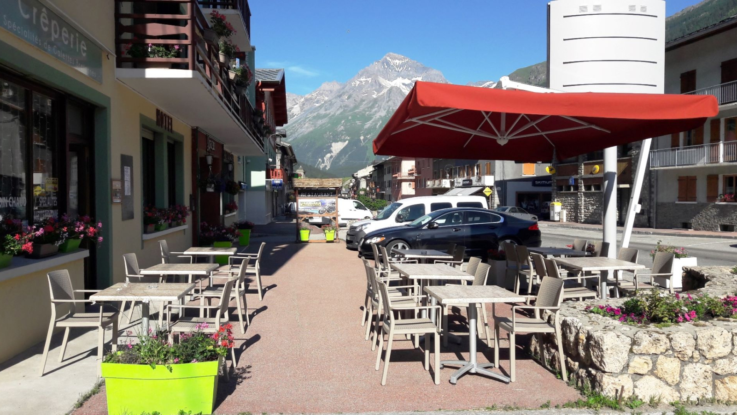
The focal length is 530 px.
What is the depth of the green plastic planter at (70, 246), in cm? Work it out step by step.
Endpoints: (59, 246), (79, 244)
Real size ≈ 24.4 cm
Size in the image = √((79 - 59)² + (246 - 244)²) = 20 px
Distance from the camera = focal length × real size / size in the image = 530 × 24.4 / 20 = 646.6 cm
